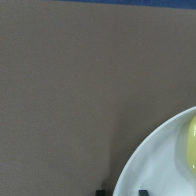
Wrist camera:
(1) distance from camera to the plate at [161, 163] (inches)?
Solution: 6.0 in
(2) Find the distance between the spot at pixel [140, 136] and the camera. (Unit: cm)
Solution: 15.6 cm
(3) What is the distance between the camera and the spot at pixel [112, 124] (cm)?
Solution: 15.6 cm
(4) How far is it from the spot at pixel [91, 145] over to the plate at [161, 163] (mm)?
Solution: 60 mm
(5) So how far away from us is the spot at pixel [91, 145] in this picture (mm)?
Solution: 157 mm
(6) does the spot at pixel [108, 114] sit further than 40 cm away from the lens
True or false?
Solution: False
